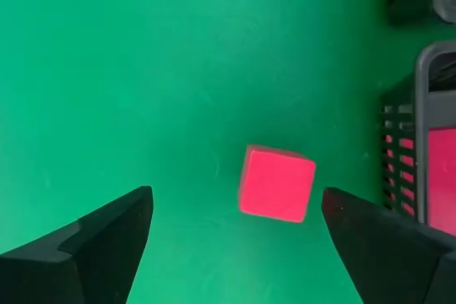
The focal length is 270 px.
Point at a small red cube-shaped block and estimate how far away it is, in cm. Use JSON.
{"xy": [277, 183], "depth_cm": 12.0}
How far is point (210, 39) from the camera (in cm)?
14.2
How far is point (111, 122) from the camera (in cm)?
15.1
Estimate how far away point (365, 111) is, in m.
0.141
